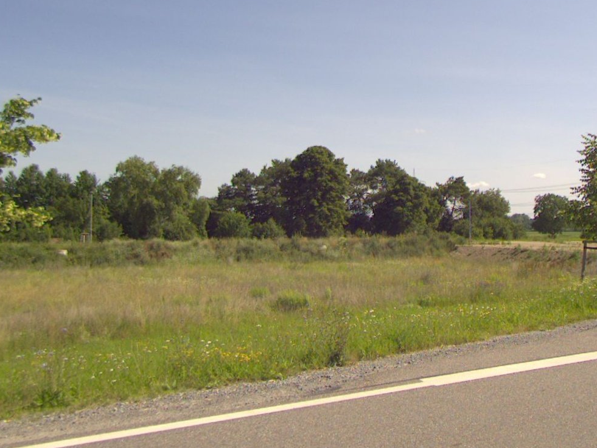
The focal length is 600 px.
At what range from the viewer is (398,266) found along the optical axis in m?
44.5

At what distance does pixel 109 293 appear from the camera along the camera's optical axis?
28.3 meters

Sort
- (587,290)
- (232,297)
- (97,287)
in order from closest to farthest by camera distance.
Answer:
(587,290), (232,297), (97,287)

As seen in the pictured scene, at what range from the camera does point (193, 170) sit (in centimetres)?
7938

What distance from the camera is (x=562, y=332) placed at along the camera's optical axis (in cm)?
746

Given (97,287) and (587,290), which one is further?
(97,287)

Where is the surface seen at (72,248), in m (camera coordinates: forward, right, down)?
(48.80, -17.91, 1.81)

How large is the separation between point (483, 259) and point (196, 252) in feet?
80.7

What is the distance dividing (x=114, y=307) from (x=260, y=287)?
8096 millimetres

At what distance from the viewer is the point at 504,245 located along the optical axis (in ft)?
191

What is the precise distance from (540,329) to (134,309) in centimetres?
1755

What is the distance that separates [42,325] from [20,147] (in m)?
15.8

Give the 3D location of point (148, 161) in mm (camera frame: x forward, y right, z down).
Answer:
(73558, -18074, -7271)

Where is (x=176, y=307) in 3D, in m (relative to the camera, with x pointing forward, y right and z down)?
(22.73, -4.53, 2.98)

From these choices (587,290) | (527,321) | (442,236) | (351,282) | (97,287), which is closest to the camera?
(527,321)

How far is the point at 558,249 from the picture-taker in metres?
52.6

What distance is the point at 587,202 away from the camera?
48.8ft

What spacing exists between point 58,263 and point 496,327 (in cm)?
4055

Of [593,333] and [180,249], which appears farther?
[180,249]

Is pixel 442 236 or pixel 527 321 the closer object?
pixel 527 321

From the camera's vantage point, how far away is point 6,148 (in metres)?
6.22

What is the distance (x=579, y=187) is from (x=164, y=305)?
1570 centimetres

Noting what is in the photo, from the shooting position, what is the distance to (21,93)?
6.55 m
